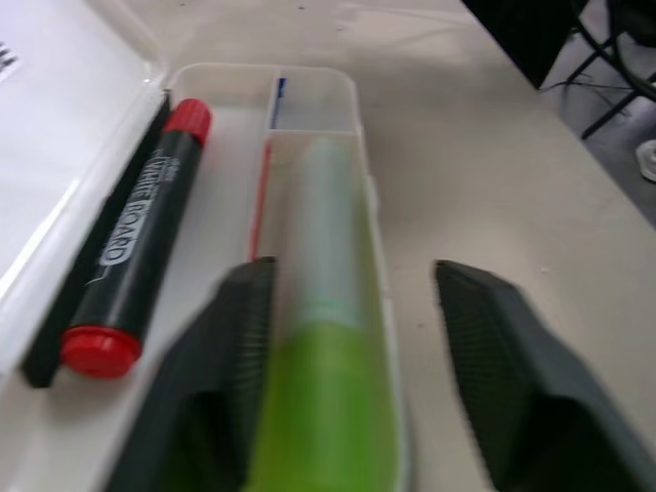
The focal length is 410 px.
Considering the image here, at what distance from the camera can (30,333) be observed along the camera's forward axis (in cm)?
10.3

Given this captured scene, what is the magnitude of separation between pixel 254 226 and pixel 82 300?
6.0 cm

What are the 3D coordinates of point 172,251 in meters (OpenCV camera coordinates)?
(-0.055, 0.001, 0.142)

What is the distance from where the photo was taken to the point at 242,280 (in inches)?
3.67

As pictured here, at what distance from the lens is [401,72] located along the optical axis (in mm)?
256

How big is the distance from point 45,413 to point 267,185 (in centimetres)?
10.4

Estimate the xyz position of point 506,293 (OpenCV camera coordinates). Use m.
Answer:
(0.034, 0.009, 0.077)

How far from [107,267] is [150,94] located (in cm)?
10.2

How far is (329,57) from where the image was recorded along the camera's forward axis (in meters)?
0.263

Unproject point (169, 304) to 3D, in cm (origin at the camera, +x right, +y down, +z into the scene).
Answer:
(-5.0, 1.8, 12.8)

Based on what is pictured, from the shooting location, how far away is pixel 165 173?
14.5 centimetres

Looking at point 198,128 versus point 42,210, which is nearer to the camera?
point 42,210

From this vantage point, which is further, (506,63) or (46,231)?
(506,63)

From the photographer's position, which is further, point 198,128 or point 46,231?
point 198,128

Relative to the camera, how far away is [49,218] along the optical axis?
0.120 m

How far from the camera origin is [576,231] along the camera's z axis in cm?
16.2

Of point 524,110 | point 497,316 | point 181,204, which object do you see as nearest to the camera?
point 497,316

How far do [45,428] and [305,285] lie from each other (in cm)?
7.4

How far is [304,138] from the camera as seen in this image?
16.8cm

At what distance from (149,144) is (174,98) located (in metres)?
0.047

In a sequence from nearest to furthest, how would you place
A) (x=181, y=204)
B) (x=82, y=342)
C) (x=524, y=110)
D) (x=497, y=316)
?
(x=497, y=316) → (x=82, y=342) → (x=181, y=204) → (x=524, y=110)

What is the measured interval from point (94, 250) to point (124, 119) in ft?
0.221

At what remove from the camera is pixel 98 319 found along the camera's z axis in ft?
0.333
